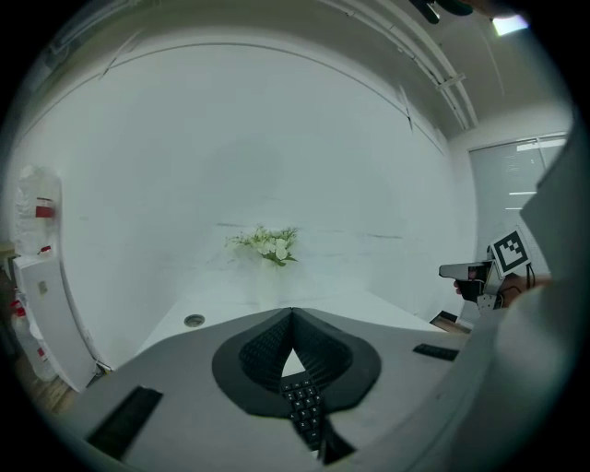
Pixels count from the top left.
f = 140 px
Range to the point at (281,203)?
around 52.4 centimetres
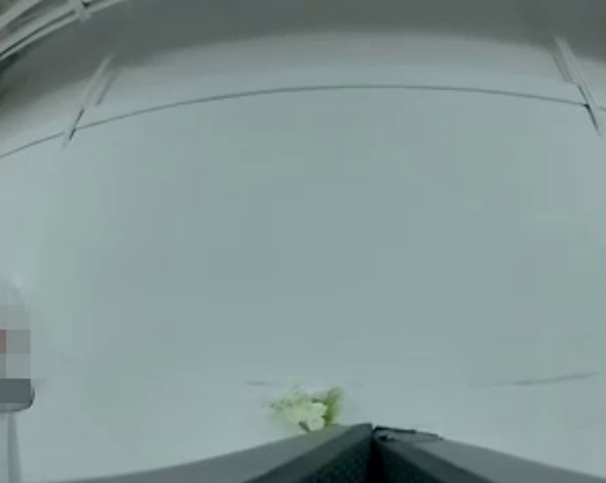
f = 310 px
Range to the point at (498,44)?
around 121.0 centimetres
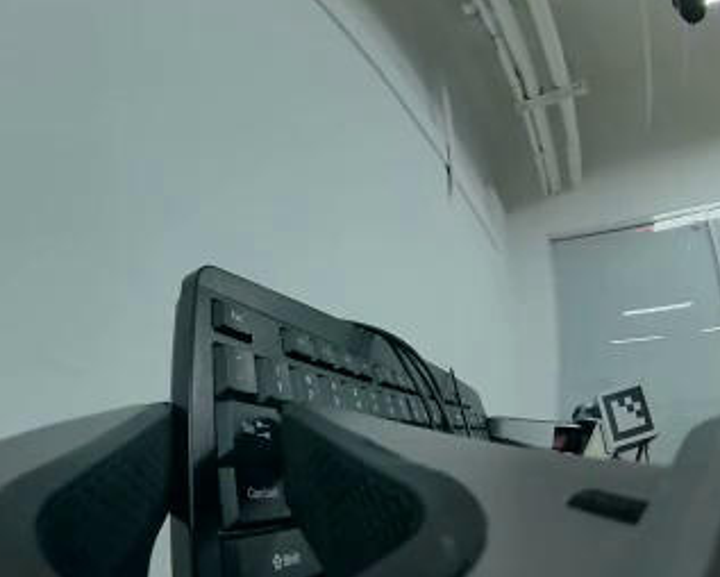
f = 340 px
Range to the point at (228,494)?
around 10.0 centimetres
